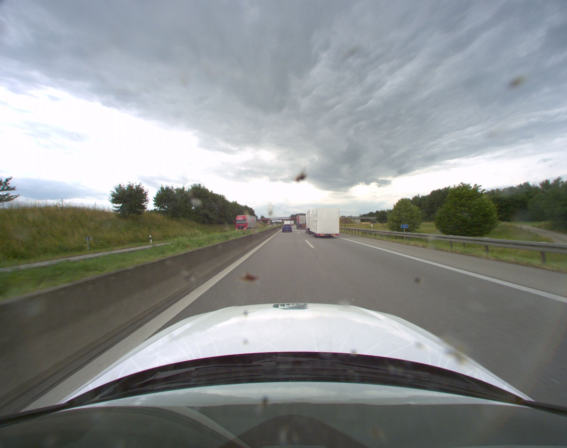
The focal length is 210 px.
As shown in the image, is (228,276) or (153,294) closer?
(153,294)

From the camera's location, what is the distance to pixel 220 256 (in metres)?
8.11

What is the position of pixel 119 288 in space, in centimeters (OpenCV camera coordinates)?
(-267, 103, 338)

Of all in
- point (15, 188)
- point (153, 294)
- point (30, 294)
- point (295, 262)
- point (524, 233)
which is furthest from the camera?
point (524, 233)

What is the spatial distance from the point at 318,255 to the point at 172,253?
6.23 m

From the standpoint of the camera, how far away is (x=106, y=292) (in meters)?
3.11

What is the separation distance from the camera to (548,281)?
5030mm

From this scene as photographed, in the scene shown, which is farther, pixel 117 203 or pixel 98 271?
pixel 117 203

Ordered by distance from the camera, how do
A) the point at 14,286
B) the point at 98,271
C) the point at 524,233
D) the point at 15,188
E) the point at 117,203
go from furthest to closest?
1. the point at 524,233
2. the point at 117,203
3. the point at 15,188
4. the point at 98,271
5. the point at 14,286

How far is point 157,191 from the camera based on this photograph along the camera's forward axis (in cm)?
4211

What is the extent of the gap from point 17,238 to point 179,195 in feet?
101

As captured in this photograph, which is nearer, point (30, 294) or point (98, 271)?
point (30, 294)

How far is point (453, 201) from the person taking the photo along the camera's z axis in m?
23.3

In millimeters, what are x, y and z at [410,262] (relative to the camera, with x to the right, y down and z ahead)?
(4523, 1440, 7802)

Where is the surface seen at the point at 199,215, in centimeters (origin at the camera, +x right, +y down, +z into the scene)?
(-2247, -179, 5423)

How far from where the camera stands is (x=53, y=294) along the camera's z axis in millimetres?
2458

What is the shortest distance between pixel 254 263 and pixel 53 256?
15.7m

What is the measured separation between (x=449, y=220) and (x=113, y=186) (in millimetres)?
45509

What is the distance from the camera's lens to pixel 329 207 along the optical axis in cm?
1966

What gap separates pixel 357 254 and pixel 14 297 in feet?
32.0

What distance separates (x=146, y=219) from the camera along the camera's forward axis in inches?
1414

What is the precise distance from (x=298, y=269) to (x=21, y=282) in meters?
5.69

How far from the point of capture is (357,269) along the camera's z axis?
6.79 metres
